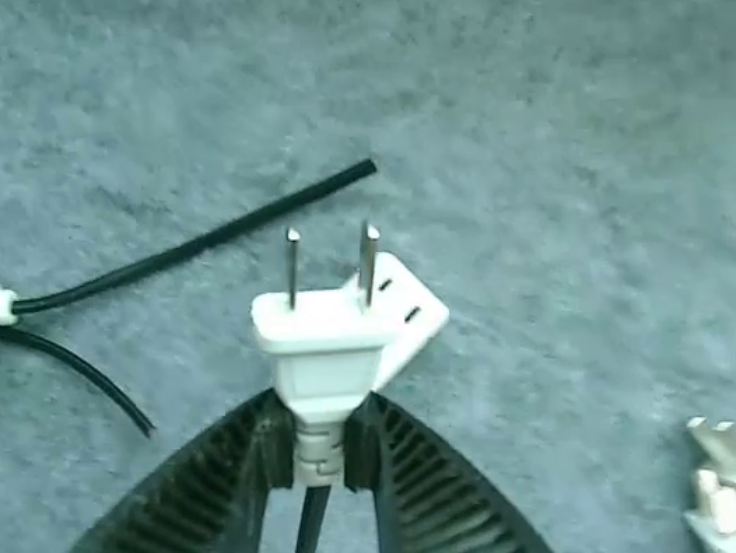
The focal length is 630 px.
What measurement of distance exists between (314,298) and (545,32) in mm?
164

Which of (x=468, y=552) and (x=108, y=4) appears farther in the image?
(x=108, y=4)

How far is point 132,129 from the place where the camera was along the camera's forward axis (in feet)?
0.72

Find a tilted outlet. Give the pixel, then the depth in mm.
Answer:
(410,319), 213 mm

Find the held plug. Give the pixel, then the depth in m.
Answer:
[319, 333], 0.106 m

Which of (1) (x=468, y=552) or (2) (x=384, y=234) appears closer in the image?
(1) (x=468, y=552)

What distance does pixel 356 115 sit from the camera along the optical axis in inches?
8.79

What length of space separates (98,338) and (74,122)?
0.249ft

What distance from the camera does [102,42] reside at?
0.738ft

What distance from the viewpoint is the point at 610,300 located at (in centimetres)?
21.6

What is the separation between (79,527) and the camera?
0.675ft

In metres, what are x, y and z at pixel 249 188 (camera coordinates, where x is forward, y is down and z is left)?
(0.219, -0.031, 0.041)

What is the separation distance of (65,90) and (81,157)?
0.03 m

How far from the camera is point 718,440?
21.0cm

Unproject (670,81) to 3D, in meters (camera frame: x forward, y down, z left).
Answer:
(0.228, -0.068, -0.107)

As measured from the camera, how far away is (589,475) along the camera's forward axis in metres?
0.21

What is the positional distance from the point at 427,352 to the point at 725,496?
0.348 feet

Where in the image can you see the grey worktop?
(561, 126)

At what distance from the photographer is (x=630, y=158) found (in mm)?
223

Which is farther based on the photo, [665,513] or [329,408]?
[665,513]
